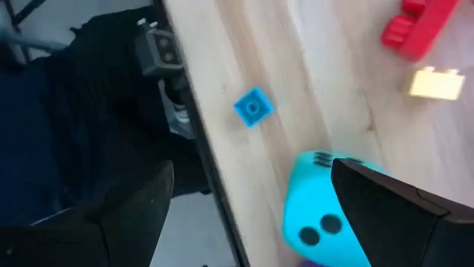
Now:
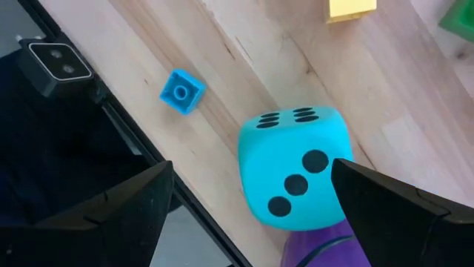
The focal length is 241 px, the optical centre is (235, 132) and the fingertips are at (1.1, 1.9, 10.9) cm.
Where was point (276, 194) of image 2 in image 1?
[310, 225]
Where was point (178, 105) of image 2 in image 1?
[246, 117]
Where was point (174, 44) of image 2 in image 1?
[261, 65]
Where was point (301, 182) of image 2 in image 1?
[336, 223]
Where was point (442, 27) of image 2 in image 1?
out of view
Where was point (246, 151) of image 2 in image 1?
[296, 180]
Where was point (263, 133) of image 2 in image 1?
[316, 170]
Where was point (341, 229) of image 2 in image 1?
out of view
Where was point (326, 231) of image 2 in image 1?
out of view
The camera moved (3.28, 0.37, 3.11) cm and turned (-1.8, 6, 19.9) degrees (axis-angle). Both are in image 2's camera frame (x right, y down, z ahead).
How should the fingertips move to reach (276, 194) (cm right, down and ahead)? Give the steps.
Match in image 1: (310, 225)
Lens distortion: small
Without the rotation = (310, 225) rotated by (1.8, -6, -19.9) degrees = (307, 188)
Shift in x = 307 - 276 = 31 px
Pixels from centre = 307 - 235 = 72 px
Depth = (focal length * move right - pixels from centre * move ahead) / shift = (241 * 3.28 - 72 * 3.11) / 31 = (790.48 - 223.92) / 31 = 566.56 / 31 = 18.3 cm
Right of the camera = (x - centre x) * depth / focal length = (276 - 235) * 18.3 / 241 = 3.1 cm
Down from the camera = (y - centre y) * depth / focal length = (194 - 132) * 18.3 / 241 = 4.7 cm
From the fingertips = (right, down, depth) - fingertips = (3.1, 4.7, 18.3) - (1.1, 1.9, 10.9) = (2.0, 2.8, 7.4) cm
Would closing now pinch that exact spot? no
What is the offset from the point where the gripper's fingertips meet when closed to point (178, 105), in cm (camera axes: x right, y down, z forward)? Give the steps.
Match in image 1: (246, 117)
Lens distortion: small
Without the rotation = (246, 117) rotated by (1.8, -6, -19.9) degrees = (214, 111)
Shift in x = 214 - 178 = 36 px
Pixels from centre = 214 - 235 = -21 px
Depth = (focal length * move right - pixels from centre * move ahead) / shift = (241 * 3.28 - (-21) * 3.11) / 36 = (790.48 - (-65.31)) / 36 = 855.79 / 36 = 23.8 cm
Right of the camera = (x - centre x) * depth / focal length = (178 - 235) * 23.8 / 241 = -5.6 cm
Down from the camera = (y - centre y) * depth / focal length = (105 - 132) * 23.8 / 241 = -2.7 cm
From the fingertips = (right, down, depth) - fingertips = (-5.6, -2.7, 23.8) - (1.1, 1.9, 10.9) = (-6.7, -4.6, 12.9) cm
Would closing now pinch that exact spot? no
